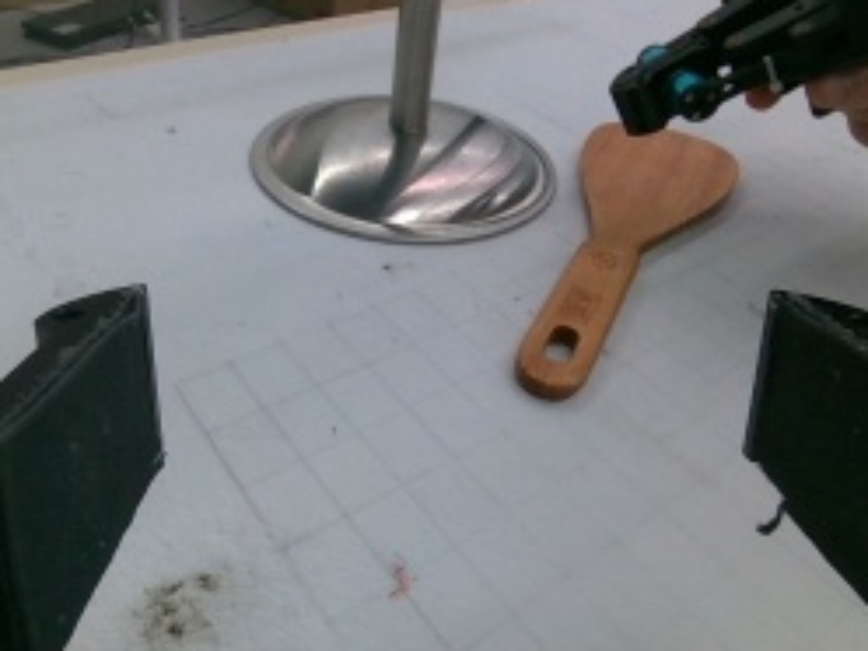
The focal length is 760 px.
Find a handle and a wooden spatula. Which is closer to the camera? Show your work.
Handle: at (565, 337), depth ≈ 27.1 cm
Wooden spatula: at (659, 180), depth ≈ 36.1 cm
Depths: 27.1 < 36.1
Answer: handle
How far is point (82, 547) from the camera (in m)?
0.078
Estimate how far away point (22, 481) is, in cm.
6.7
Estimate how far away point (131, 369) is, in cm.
9.1
